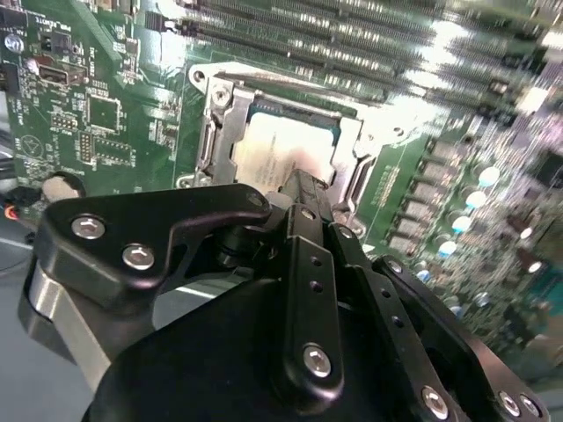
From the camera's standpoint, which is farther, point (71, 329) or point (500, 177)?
point (500, 177)

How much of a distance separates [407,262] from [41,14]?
21.7cm

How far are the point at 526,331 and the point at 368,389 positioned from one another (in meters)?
0.163

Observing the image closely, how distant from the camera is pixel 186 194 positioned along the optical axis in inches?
3.81

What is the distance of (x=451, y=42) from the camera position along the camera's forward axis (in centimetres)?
14.2

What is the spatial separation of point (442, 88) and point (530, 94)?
0.107 feet

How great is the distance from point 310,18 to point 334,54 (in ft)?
0.058

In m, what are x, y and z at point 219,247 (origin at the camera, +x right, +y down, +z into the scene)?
(-0.019, 0.012, 0.107)

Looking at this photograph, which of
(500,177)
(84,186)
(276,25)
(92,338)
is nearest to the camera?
(92,338)

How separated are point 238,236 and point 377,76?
0.096 m

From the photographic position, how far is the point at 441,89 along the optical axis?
0.493 ft

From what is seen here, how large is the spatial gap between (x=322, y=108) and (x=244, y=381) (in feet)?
0.411

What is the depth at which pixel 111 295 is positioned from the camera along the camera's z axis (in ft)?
0.215

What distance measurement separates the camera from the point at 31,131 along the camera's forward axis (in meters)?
0.182

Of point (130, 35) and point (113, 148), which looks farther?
point (113, 148)

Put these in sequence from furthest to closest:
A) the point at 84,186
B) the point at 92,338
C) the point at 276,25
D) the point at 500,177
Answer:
the point at 84,186, the point at 500,177, the point at 276,25, the point at 92,338

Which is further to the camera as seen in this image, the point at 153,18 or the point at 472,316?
the point at 472,316

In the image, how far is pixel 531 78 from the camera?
0.433 feet

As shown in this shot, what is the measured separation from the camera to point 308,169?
0.547 feet

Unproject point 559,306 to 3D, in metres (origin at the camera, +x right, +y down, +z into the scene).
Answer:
(0.149, 0.052, 0.184)

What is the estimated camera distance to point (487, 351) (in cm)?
9.1

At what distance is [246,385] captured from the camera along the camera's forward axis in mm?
61

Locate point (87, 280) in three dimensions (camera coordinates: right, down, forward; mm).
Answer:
(-37, 14, 66)
